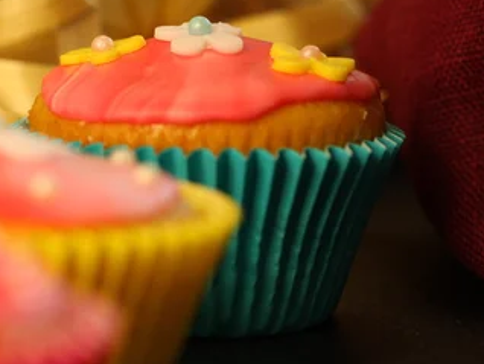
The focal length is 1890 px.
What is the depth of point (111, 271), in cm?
26.9
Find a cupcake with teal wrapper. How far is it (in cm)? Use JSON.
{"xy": [242, 154], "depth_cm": 33.4}
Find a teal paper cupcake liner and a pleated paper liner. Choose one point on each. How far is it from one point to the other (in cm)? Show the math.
Teal paper cupcake liner: pixel (282, 227), depth: about 34.4 cm
Pleated paper liner: pixel (133, 285), depth: about 27.5 cm
Difference across the image: about 3.0 cm
Depth difference = 34.4 - 27.5 = 6.9 cm
Total distance = sqrt(difference across the image^2 + depth difference^2) = sqrt(3.0^2 + 6.9^2) = 7.5 cm
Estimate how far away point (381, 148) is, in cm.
34.7
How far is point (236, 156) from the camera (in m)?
0.33
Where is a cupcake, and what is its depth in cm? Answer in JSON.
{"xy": [55, 223], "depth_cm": 26.3}
